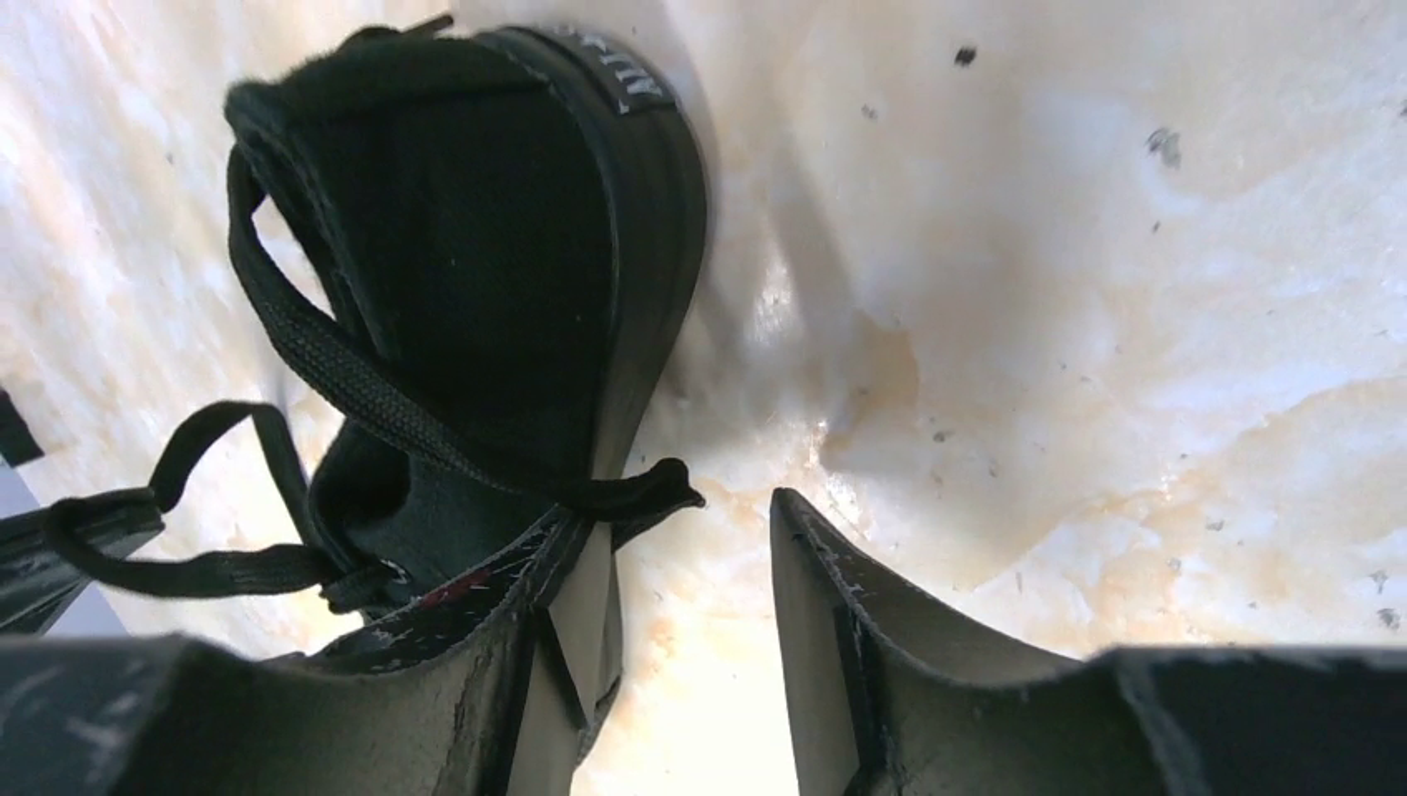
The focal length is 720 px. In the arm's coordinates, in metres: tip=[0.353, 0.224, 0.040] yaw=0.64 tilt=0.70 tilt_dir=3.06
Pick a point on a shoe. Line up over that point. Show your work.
Shoe: pixel (477, 166)
Where the gripper would land: (740, 455)
Offset right in the picture ≈ -0.021 m
Offset up in the picture ≈ 0.068 m
Picture right, in the arm's axes = (cos(yaw), sin(yaw)) = (cos(0.64), sin(0.64)) = (0.802, 0.597)
Picture up, in the arm's axes = (-sin(yaw), cos(yaw)) = (-0.597, 0.802)
Move = offset right × picture right + offset up × picture up = -0.021 × (0.802, 0.597) + 0.068 × (-0.597, 0.802) = (-0.057, 0.042) m
Target = tip + move = (0.353, 0.224) + (-0.057, 0.042) = (0.296, 0.266) m
Distance to move = √((-0.057)² + 0.042²) = 0.071 m
Lined up before the move (within 0.02 m)? 0.071 ≥ 0.02, so no
